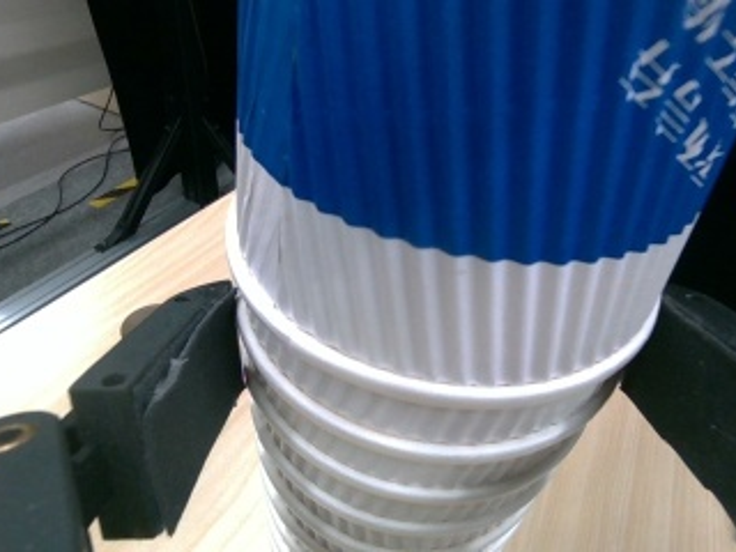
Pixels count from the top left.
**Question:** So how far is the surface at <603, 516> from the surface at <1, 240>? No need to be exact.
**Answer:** Measured point to point, the surface at <603, 516> and the surface at <1, 240> are 1.68 meters apart.

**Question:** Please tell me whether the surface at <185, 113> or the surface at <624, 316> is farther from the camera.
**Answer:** Between the surface at <624, 316> and the surface at <185, 113>, the one that lies farther from the camera is the surface at <185, 113>.

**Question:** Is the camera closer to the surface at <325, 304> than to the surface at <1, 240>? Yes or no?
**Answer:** Yes.

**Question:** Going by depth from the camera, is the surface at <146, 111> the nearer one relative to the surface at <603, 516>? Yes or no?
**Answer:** No.

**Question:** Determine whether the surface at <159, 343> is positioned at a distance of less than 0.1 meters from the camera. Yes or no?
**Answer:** Yes.

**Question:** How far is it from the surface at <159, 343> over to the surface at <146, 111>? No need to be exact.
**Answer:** The Euclidean distance from the surface at <159, 343> to the surface at <146, 111> measures 1.57 meters.

